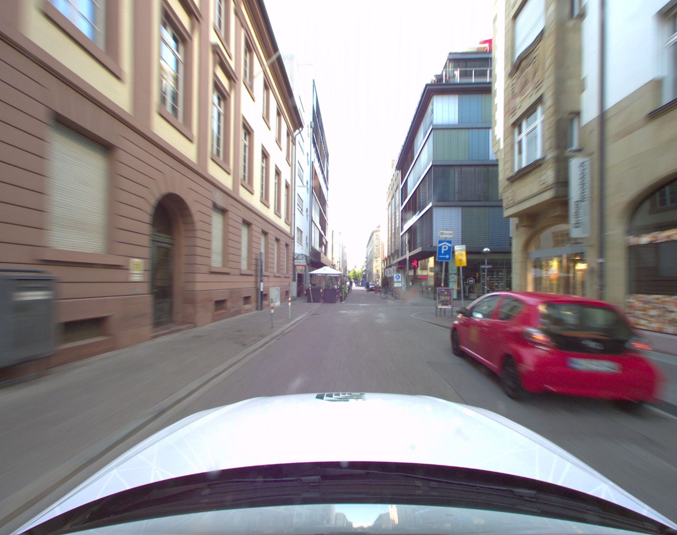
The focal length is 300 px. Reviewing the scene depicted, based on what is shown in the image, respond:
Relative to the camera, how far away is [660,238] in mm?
6708

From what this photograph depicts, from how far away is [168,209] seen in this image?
8772mm

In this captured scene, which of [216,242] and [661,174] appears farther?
[216,242]

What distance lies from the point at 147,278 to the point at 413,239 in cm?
2850

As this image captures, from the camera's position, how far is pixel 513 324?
4188 mm

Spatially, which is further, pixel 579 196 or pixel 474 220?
pixel 474 220

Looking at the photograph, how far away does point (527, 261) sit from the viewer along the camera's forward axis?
11711mm

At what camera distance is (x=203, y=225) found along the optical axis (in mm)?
9516

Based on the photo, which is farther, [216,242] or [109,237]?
[216,242]

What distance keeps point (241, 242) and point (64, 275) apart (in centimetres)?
791

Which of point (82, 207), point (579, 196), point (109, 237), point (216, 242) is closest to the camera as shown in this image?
point (82, 207)

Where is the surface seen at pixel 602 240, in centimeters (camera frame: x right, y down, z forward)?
(686, -68, 789)

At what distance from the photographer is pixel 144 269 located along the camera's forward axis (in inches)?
267

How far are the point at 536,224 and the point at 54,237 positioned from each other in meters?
13.2

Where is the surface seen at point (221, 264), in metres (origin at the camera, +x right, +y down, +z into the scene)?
(-4.43, -0.09, 11.34)

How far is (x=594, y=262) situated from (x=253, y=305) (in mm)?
12601

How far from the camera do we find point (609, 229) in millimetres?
7772

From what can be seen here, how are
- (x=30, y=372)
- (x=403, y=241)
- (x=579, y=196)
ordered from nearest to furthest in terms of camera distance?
(x=30, y=372) < (x=579, y=196) < (x=403, y=241)

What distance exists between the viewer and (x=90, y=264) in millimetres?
5410

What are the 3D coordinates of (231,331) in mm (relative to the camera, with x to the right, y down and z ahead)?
(-3091, 1839, 8551)

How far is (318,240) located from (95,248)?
33.1 metres

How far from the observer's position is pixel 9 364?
3.65 metres

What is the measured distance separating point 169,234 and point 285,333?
4.75 meters
